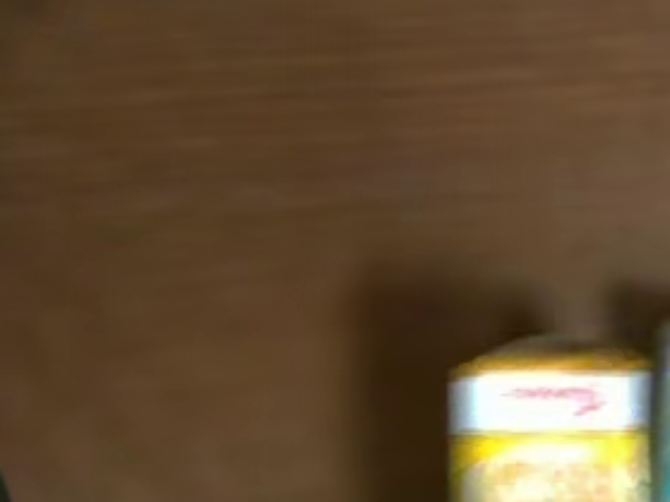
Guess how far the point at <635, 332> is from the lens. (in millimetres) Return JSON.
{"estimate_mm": 288}

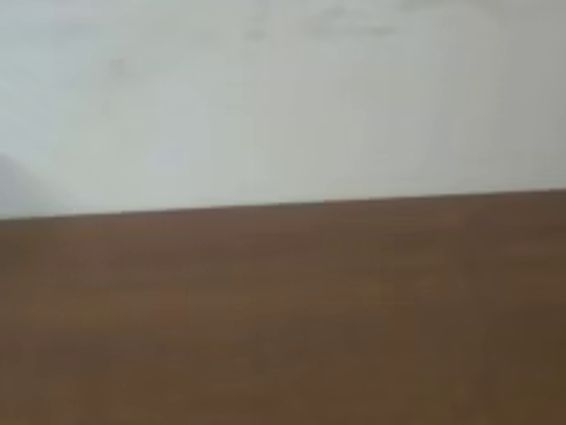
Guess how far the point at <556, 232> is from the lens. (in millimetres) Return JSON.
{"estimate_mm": 586}

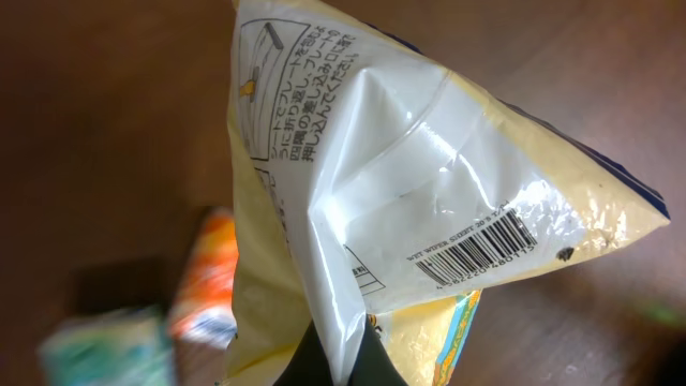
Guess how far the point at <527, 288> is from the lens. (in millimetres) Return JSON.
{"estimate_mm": 284}

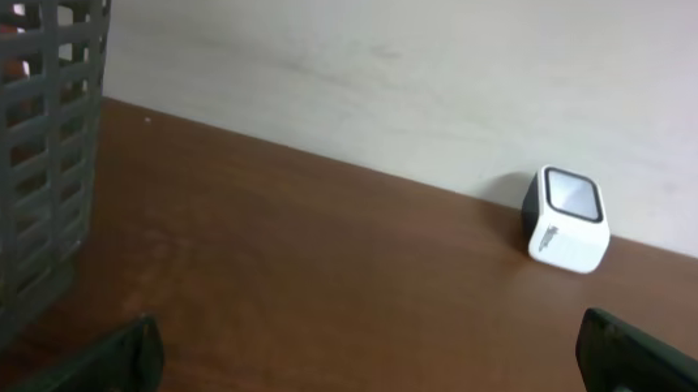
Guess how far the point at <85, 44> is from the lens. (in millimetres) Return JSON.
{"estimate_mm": 246}

